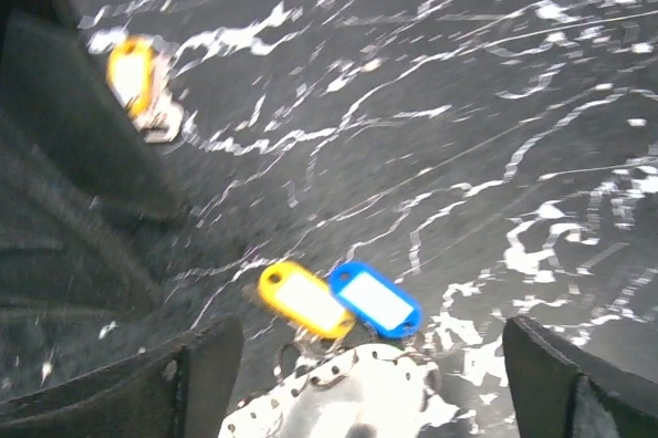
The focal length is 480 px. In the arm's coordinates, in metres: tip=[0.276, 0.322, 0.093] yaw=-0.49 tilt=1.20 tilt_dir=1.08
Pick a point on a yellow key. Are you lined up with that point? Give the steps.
Yellow key: at (295, 295)
Going straight down, the gripper lands at: (376, 358)
Offset right in the image ≈ -0.036 m
Offset up in the image ≈ 0.027 m
Image right, in the arm's axes = (cos(yaw), sin(yaw)) = (cos(-0.49), sin(-0.49)) = (0.882, -0.471)
Image up, in the arm's axes = (-sin(yaw), cos(yaw)) = (0.471, 0.882)
Move = offset right × image right + offset up × image up = -0.036 × (0.882, -0.471) + 0.027 × (0.471, 0.882) = (-0.019, 0.041) m
Target = tip + move = (0.276, 0.322) + (-0.019, 0.041) = (0.257, 0.363) m
Distance to move = √((-0.019)² + 0.041²) = 0.045 m
Lined up (within 0.02 m)? 0.045 ≥ 0.02, so no
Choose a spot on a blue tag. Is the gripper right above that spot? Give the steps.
Blue tag: at (364, 290)
Going straight down, the gripper lands at: (376, 358)
Offset right in the image ≈ -0.005 m
Offset up in the image ≈ 0.029 m
Image right, in the arm's axes = (cos(yaw), sin(yaw)) = (cos(-0.49), sin(-0.49)) = (0.882, -0.471)
Image up, in the arm's axes = (-sin(yaw), cos(yaw)) = (0.471, 0.882)
Move = offset right × image right + offset up × image up = -0.005 × (0.882, -0.471) + 0.029 × (0.471, 0.882) = (0.009, 0.028) m
Target = tip + move = (0.276, 0.322) + (0.009, 0.028) = (0.285, 0.350) m
Distance to move = √(0.009² + 0.028²) = 0.029 m
Lined up (within 0.02 m)? 0.029 ≥ 0.02, so no
